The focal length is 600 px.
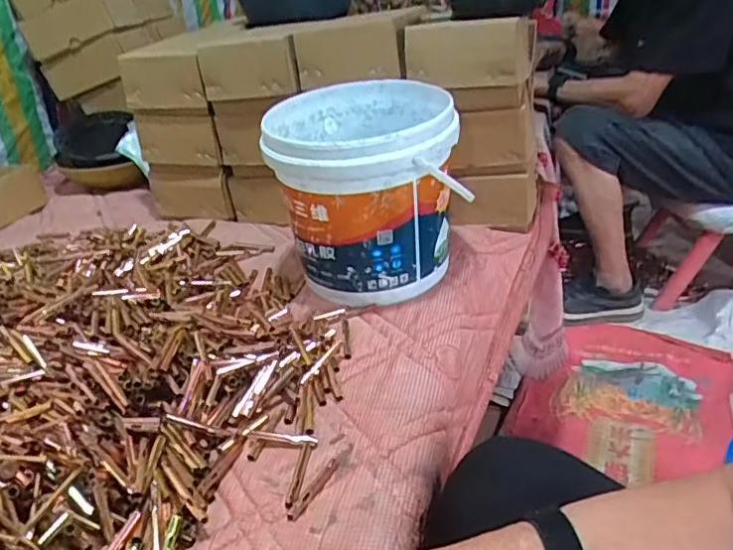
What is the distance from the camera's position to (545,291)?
1092 millimetres

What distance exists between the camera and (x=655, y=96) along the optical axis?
1.281 m

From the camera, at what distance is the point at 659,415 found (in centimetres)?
114.2

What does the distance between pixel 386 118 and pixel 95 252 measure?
0.406m

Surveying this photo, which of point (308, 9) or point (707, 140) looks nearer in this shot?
point (308, 9)

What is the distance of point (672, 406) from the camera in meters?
1.157

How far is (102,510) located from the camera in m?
0.428

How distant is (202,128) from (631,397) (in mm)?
939

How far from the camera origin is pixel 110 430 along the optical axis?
1.569 ft

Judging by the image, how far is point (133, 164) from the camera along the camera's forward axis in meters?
0.977

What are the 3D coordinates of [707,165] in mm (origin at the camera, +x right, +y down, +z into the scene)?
(714, -230, 1257)

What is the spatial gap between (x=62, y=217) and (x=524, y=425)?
888 mm

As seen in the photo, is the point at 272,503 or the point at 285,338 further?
the point at 285,338

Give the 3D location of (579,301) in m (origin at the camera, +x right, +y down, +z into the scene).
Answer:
(0.497, 0.061, 1.401)

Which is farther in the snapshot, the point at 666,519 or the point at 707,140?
the point at 707,140

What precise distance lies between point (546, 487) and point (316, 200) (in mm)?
338

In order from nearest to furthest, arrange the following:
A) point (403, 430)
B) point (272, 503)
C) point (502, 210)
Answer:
1. point (272, 503)
2. point (403, 430)
3. point (502, 210)

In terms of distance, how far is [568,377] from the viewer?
1219 millimetres

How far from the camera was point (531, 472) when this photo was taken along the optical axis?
437mm

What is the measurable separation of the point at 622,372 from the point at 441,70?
30.84 inches

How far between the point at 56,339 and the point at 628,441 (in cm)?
96.0

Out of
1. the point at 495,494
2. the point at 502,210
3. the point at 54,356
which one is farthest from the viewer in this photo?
the point at 502,210

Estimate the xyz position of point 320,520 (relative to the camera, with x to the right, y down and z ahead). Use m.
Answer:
(-0.034, 0.179, 0.439)
